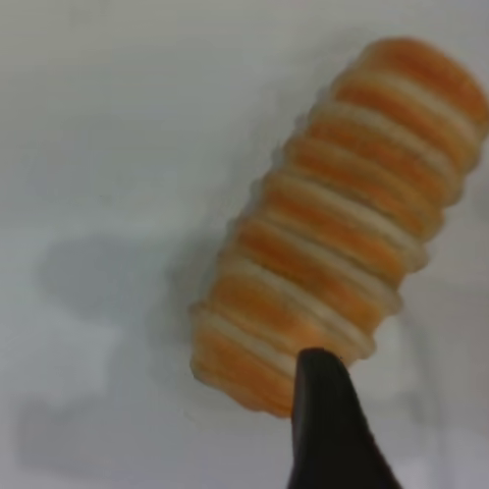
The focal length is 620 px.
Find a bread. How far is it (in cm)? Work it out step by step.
Pixel: (314, 265)
Edge pixels: (237, 401), (443, 54)
Size in the image = sqrt((443 - 237)^2 + (401 - 54)^2) = 404 px
Real size ≈ 14.3 cm
Distance from the camera = focal length * real size / size in the image = 620 * 14.3 / 404 = 21.9 cm
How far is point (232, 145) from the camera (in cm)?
25.3
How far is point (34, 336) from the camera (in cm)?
24.1
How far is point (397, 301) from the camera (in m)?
0.220
